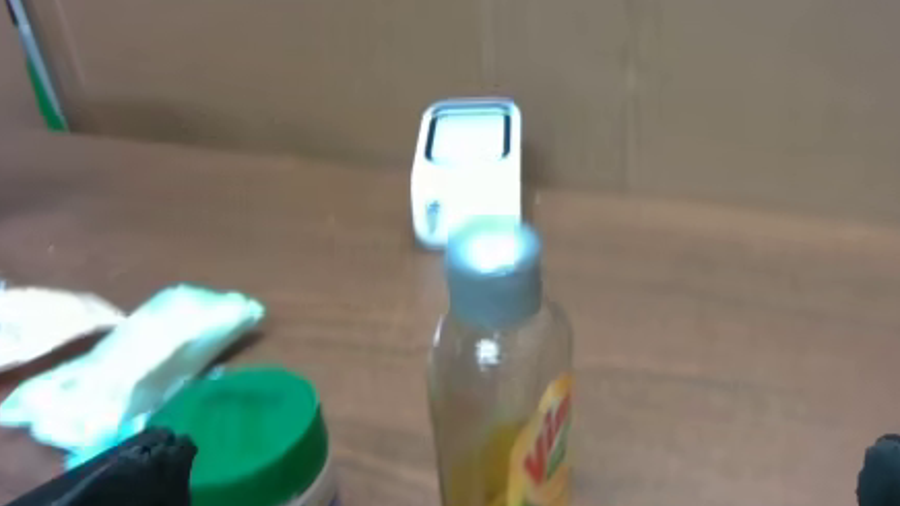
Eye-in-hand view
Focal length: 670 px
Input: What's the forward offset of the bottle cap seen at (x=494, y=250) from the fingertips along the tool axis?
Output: Around 11.3 cm forward.
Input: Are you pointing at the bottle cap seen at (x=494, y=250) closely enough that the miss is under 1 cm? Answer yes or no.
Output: No.
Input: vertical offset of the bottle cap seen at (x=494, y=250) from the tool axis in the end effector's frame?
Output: Shift 2.4 cm down.
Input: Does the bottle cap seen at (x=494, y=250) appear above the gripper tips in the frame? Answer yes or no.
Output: Yes.
